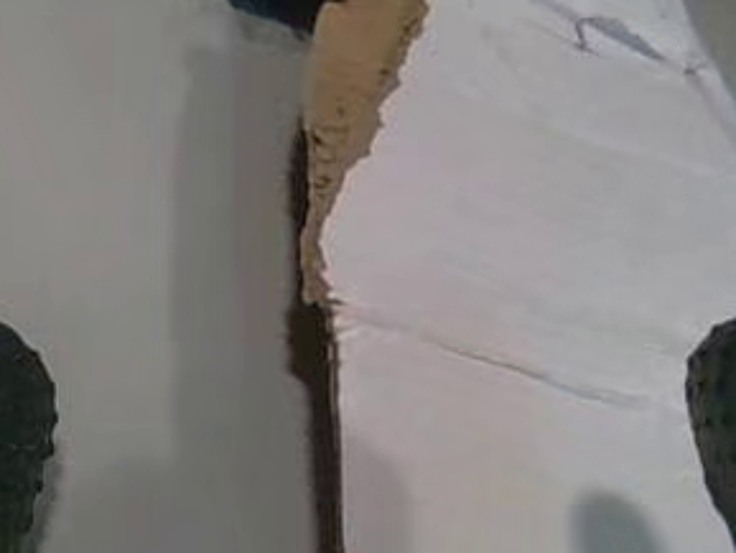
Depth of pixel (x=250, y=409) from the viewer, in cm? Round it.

approximately 13 centimeters

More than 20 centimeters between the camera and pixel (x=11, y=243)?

no

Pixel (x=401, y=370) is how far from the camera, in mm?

approximately 131 millimeters

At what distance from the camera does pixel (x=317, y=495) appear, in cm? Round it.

approximately 13 centimeters

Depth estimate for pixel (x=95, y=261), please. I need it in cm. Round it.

approximately 13 centimeters

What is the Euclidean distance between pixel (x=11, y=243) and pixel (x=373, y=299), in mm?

approximately 46 millimeters

